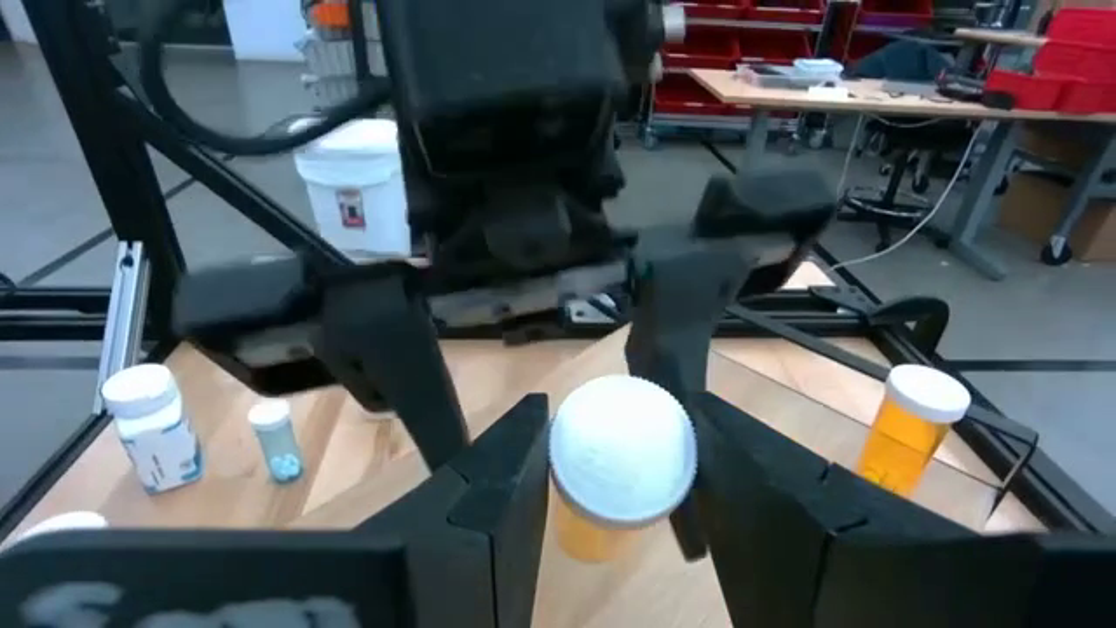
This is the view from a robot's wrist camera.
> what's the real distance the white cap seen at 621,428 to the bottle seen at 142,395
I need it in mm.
About 395 mm.
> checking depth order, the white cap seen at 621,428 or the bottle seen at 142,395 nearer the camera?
The white cap.
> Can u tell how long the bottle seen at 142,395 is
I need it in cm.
About 9.0 cm.
